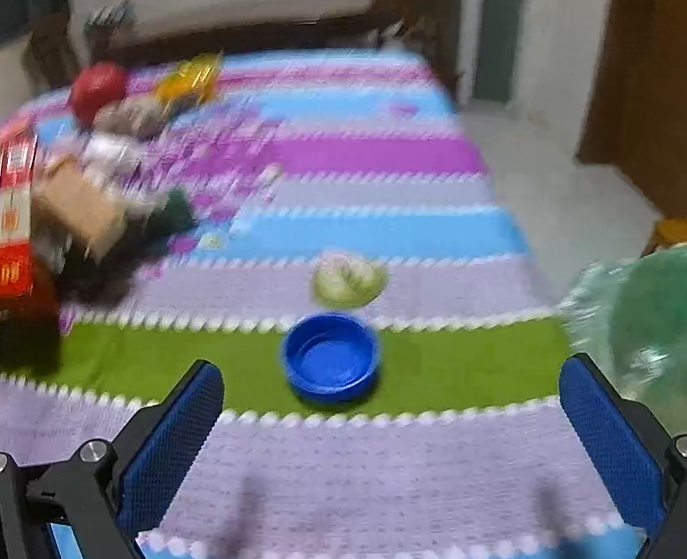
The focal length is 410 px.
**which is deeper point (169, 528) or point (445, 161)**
The more distant is point (445, 161).

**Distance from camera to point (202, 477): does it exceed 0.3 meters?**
No

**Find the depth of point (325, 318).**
Roughly 0.175 meters from the viewpoint.

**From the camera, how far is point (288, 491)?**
About 0.132 meters from the camera.

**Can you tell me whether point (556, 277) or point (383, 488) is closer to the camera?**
Looks like point (383, 488).

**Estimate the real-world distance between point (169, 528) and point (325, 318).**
The distance is about 0.109 meters.

